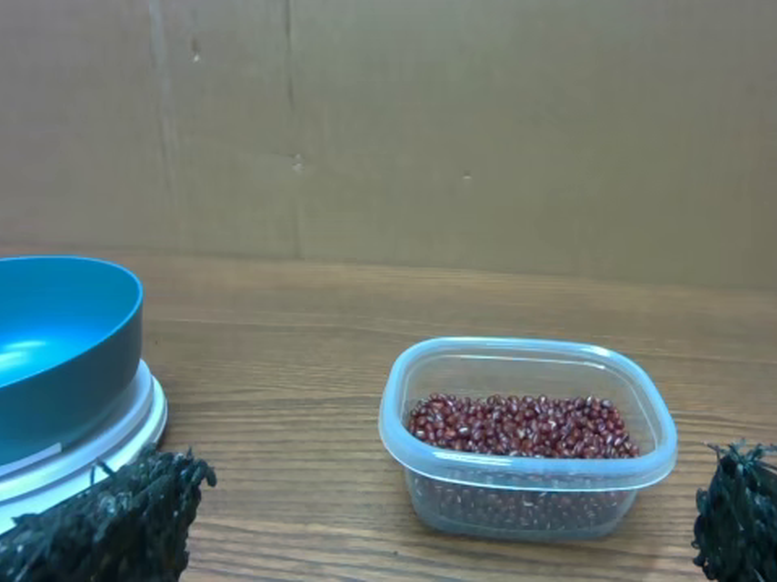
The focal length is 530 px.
If the white scale at (26, 485) swapped spots with whatever lies at the centre of the frame, would the centre item head right or left? left
Which half of the picture would contain the part of the white scale at (26, 485), right or left, after a flip that keeps the left and right edges where they are? left
